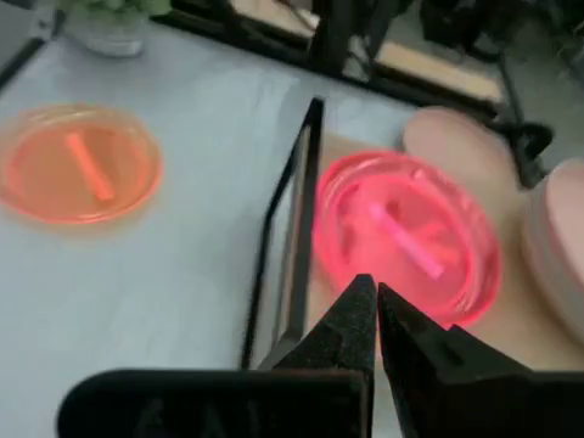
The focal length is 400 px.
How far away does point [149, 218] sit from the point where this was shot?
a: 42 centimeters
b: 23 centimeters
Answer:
a
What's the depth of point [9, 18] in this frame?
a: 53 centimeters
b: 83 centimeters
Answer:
a
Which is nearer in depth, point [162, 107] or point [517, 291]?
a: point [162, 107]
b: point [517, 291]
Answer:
b
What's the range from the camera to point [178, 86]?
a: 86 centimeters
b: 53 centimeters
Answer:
b
